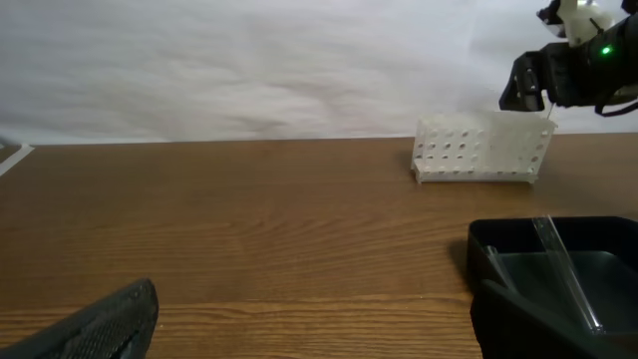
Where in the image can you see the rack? [482, 151]
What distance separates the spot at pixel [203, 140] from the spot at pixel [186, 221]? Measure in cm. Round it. 27
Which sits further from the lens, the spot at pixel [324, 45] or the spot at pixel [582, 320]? spot at pixel [324, 45]
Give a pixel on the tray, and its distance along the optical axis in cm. [558, 248], 34 cm
